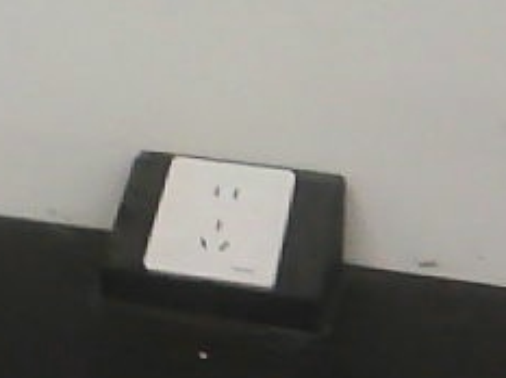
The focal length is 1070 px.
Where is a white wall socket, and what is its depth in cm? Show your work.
Pixel: (224, 211)
Edge pixels: (157, 211), (286, 231)
Apparent size = sqrt((286 - 157)**2 + (231 - 211)**2) = 131 px
Actual size ~ 8.7 cm
Depth = focal length * actual size / apparent size = 1070 * 8.7 / 131 = 71.1 cm
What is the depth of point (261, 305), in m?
0.674
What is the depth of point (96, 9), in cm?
73.0
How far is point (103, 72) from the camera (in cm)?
74.6
